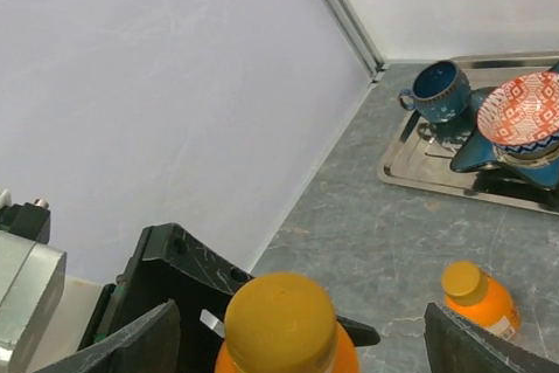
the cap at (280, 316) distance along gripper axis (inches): 0.2
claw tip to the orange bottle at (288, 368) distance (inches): 0.8
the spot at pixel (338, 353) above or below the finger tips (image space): below
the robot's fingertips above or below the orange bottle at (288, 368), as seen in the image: above
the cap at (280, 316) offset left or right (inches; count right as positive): -0.3
